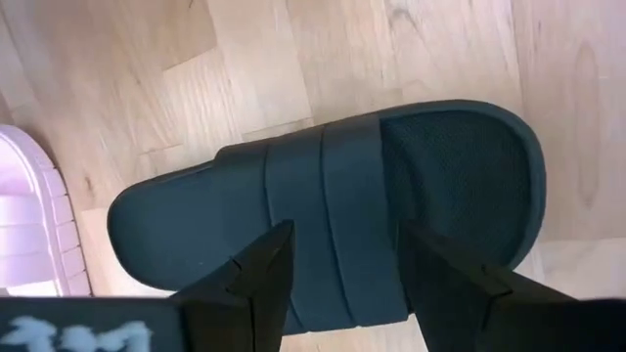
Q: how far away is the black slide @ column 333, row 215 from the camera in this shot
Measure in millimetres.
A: The black slide @ column 333, row 215 sits about 123 mm away.
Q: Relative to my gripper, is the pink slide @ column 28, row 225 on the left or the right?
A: Confirmed: left.
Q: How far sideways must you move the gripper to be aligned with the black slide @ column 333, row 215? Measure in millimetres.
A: Maybe 3 mm left.
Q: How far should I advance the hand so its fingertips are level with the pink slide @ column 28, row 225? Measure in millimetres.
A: Around 122 mm forward.
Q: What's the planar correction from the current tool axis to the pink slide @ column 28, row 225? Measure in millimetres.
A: The gripper should go 235 mm left and 65 mm down.
